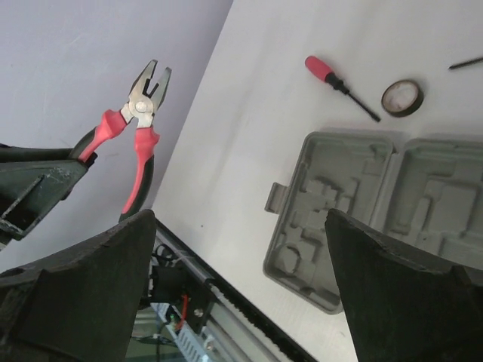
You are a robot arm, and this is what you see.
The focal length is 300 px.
Question: Scanning the image column by column from right to left, which do you reach first, the small screwdriver at pixel [314, 64] or the pliers at pixel [143, 103]?
Answer: the small screwdriver

Question: With view-space z negative in front of the camera, would the small screwdriver at pixel [314, 64] or the pliers at pixel [143, 103] have a z of smaller magnitude? Answer the pliers at pixel [143, 103] or the small screwdriver at pixel [314, 64].
Answer: the pliers

Question: An arrow drawn on the photo from the small screwdriver at pixel [314, 64] to the pliers at pixel [143, 103] points which way horizontally, left or right?
Answer: left

Question: To move the case at pixel [418, 195] to the centre of the picture, should it be slid left or right?
Answer: left

Question: Would turning the camera right swing it toward or away from the case at pixel [418, 195]?
Answer: toward

